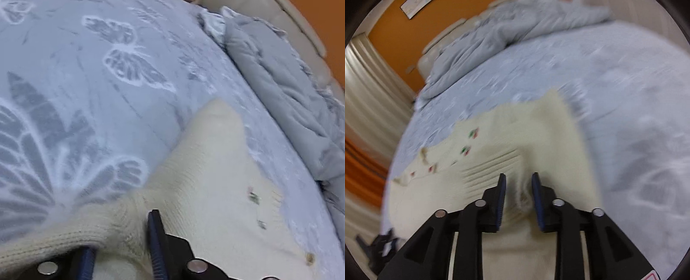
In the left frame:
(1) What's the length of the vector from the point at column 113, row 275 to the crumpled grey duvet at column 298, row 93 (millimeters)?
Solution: roughly 986 mm
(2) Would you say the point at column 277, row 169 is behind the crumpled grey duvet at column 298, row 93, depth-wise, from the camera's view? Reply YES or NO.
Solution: NO
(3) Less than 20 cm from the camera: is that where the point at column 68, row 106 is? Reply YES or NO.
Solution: YES
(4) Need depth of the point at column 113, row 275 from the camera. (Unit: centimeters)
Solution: roughly 10.9 cm
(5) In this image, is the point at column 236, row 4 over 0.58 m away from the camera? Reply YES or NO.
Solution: YES
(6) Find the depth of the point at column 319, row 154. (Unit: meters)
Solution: roughly 0.799 m
